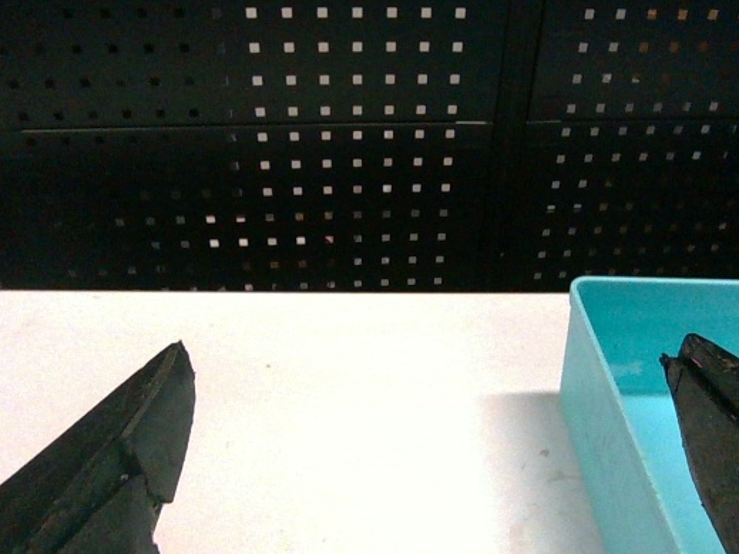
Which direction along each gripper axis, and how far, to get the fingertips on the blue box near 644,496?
right by 10.4 cm, down by 15.2 cm, forward by 7.9 cm
